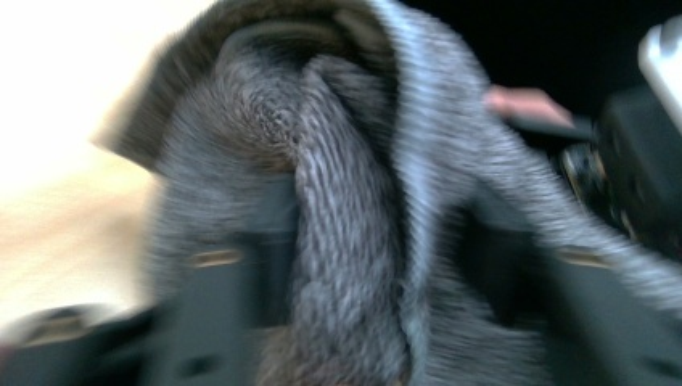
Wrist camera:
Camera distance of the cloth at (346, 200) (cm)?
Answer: 8.3cm
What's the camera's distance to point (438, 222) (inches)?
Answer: 3.3in
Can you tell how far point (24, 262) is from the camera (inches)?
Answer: 6.1in
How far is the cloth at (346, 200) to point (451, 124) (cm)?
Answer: 3.2cm
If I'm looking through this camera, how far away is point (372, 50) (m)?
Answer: 0.088m
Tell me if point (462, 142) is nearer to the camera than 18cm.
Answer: yes
